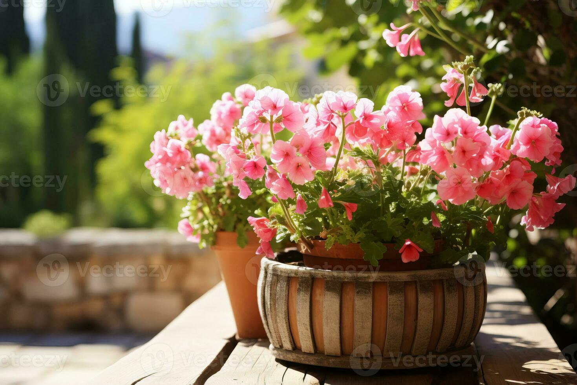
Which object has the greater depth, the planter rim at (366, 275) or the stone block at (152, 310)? The stone block.
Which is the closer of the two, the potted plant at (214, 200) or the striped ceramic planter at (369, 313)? The striped ceramic planter.
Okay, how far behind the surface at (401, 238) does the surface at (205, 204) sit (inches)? 8.6 inches.
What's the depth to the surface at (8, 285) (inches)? 137.2 inches.
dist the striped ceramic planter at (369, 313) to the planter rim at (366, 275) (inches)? 1.9 inches.
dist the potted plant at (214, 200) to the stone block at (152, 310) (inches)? 94.6 inches.
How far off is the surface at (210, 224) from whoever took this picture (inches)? 47.1 inches.
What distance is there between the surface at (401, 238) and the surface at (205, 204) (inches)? 13.7 inches.
